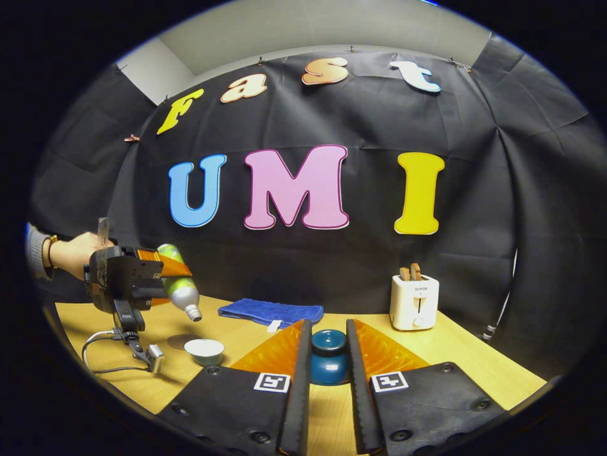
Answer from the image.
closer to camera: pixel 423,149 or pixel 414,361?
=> That would be pixel 414,361.
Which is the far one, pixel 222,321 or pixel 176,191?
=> Pixel 176,191, it's more distant.
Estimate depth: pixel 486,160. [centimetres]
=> Depth: 42.8 centimeters.
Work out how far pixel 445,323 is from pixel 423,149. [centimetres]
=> That's roughly 63.4 centimeters.
